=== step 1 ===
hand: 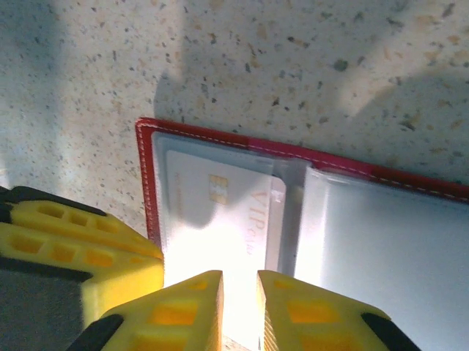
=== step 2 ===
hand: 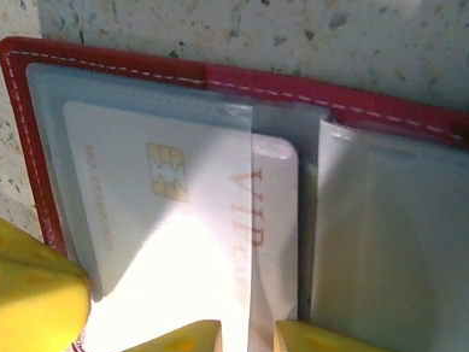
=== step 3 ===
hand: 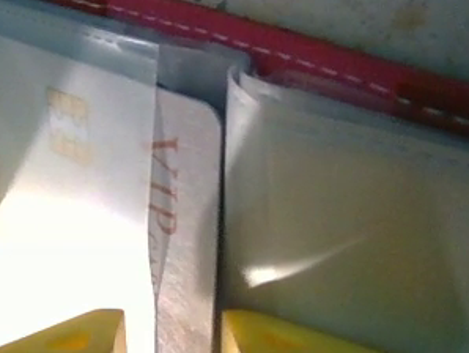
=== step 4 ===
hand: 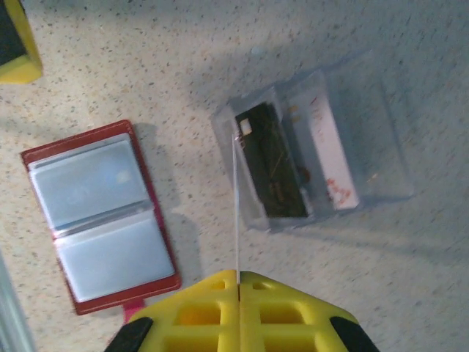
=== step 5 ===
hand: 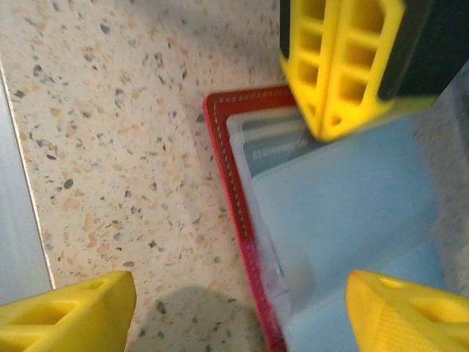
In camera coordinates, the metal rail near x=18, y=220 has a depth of 9.0 cm.
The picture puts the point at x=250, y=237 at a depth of 11.2 cm.
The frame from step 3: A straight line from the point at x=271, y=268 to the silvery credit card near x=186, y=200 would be 1.4 cm long.
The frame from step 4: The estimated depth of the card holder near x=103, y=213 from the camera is 25.2 cm.
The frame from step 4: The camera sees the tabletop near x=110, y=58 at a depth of 25.0 cm.
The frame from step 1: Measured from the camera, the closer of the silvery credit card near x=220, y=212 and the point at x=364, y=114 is the point at x=364, y=114.
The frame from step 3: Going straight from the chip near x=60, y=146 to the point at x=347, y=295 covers 4.8 cm.
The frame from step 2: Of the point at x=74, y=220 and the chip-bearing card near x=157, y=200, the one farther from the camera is the point at x=74, y=220.
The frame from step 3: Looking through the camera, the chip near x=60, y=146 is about 9.6 cm away.
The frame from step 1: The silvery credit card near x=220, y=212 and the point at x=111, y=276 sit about 4.6 cm from each other.
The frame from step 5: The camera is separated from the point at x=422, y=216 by 14.3 cm.
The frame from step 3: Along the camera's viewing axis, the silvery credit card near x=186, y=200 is 8.6 cm out.
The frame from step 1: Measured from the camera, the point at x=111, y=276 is 9.8 cm away.
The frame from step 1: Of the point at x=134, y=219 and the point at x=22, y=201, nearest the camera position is the point at x=22, y=201.
